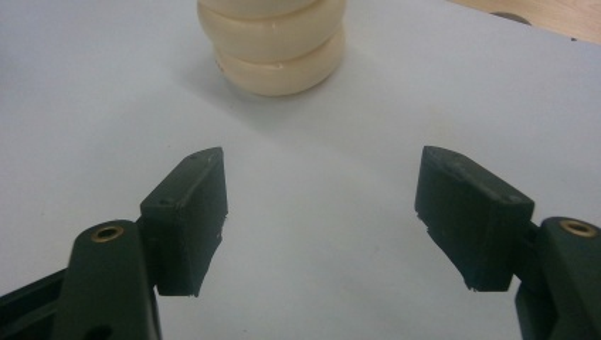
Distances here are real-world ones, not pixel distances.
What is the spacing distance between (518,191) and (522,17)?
0.302 m

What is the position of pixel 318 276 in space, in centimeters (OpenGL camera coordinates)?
(1.0, -5.9, -17.0)

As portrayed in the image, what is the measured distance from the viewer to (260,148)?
0.215 meters

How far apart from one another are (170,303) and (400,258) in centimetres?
13.0

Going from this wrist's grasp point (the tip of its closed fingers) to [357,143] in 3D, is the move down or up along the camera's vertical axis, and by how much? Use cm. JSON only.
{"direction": "up", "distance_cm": 2.4}

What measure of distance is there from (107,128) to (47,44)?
0.492ft

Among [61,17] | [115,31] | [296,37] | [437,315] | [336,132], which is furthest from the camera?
[61,17]

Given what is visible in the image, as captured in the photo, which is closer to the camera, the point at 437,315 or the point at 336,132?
the point at 437,315

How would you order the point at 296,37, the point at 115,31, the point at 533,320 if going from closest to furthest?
1. the point at 533,320
2. the point at 296,37
3. the point at 115,31

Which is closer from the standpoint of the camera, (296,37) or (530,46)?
(296,37)

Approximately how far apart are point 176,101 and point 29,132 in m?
0.121

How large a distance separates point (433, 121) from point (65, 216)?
25.6 cm

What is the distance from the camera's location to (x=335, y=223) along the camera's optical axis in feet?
0.604

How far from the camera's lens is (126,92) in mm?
255

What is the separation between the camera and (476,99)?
0.717ft

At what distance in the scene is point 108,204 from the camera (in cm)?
20.4

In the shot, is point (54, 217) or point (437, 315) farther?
point (54, 217)

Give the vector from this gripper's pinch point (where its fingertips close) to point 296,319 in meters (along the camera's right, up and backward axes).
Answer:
(-0.010, -0.072, -0.049)

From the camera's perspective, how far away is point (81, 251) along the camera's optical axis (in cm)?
6.3

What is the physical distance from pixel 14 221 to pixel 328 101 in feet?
0.752

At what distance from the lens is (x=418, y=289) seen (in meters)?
0.163

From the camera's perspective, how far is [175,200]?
71 mm

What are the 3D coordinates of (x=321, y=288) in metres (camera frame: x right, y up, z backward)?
(0.011, -0.064, -0.167)

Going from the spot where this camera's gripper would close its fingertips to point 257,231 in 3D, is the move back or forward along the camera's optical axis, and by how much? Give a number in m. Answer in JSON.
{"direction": "forward", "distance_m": 0.073}

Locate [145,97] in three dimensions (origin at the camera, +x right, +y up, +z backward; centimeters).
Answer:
(-12.6, 5.9, -25.0)

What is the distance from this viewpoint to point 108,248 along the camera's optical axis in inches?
2.53

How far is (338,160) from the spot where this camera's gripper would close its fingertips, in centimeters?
9.4
